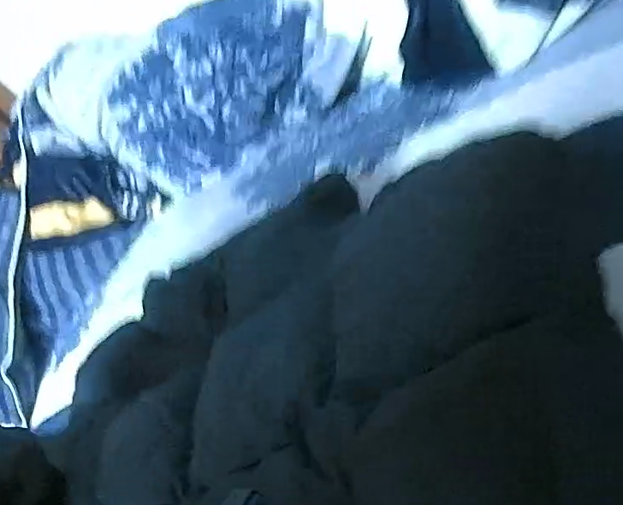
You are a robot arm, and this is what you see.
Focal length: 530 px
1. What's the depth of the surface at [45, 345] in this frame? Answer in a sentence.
The z-distance from the camera to the surface at [45, 345] is 0.857 m.
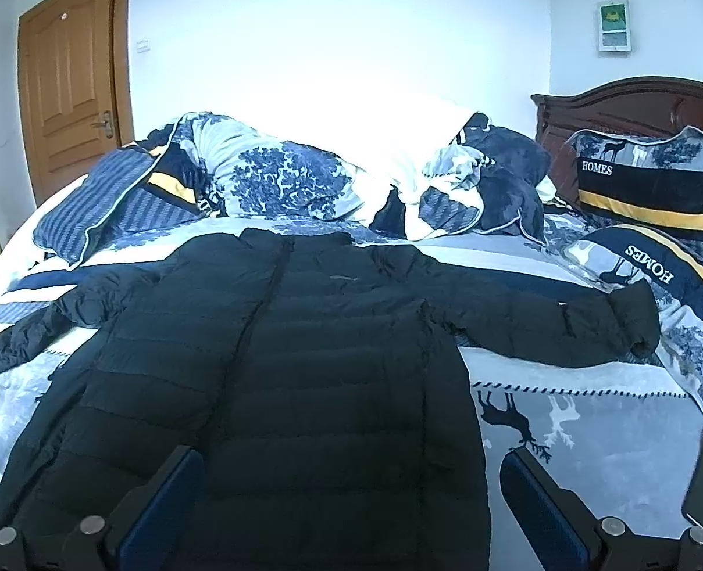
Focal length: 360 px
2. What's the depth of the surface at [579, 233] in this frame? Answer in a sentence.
The z-distance from the camera to the surface at [579, 233] is 0.908 m.
